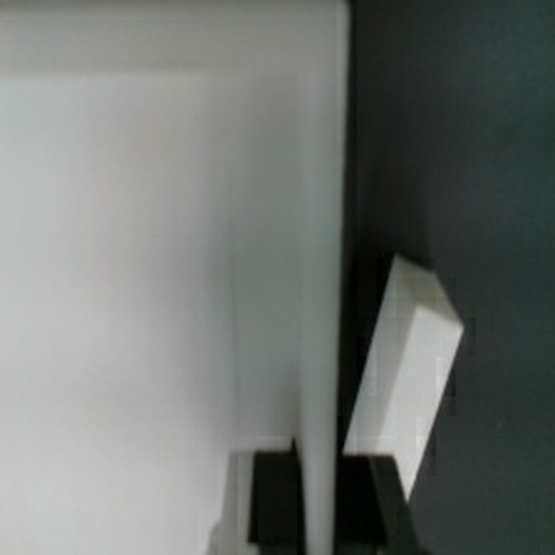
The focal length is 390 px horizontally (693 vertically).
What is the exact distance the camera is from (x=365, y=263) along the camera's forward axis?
18.4cm

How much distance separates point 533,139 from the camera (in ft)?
0.571

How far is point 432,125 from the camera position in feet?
0.561

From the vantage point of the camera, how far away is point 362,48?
0.163m

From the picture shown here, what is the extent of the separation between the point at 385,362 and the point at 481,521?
0.098m

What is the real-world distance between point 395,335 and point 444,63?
6.8 cm

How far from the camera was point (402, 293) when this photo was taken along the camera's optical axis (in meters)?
0.171

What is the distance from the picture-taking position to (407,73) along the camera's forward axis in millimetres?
166

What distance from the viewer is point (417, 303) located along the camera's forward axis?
6.45 inches

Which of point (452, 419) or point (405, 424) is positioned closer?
point (405, 424)

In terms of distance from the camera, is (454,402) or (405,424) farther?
(454,402)

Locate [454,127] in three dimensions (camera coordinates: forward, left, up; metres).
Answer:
(0.172, -0.076, 0.036)

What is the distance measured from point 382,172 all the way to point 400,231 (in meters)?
0.019

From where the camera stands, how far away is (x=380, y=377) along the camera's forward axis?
17.9cm

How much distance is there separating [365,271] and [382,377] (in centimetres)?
2.9

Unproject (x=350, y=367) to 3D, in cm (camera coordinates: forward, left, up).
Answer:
(19.0, -3.4, -2.6)

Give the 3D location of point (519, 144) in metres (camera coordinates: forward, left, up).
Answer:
(0.174, -0.105, 0.032)

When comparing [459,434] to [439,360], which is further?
[459,434]

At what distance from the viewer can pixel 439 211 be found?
7.09 inches

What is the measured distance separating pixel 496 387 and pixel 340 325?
88 millimetres
